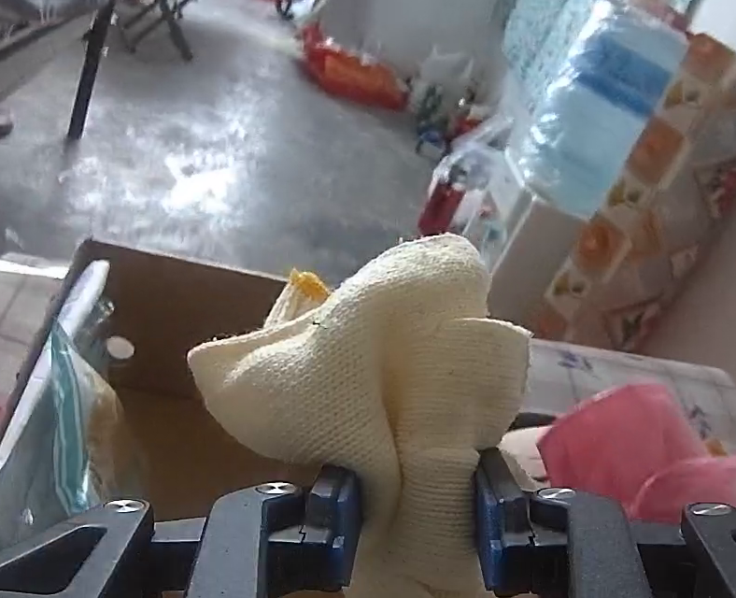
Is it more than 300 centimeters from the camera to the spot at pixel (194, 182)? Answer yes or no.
no

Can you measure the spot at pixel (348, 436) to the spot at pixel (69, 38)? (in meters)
roughly 1.385 meters

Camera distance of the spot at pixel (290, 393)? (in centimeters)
roughly 12.8 centimeters

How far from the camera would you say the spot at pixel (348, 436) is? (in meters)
roughly 0.126 meters

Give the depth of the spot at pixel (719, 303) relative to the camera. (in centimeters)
roughly 104.8 centimeters

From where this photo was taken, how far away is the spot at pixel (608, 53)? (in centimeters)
roughly 117.0 centimeters

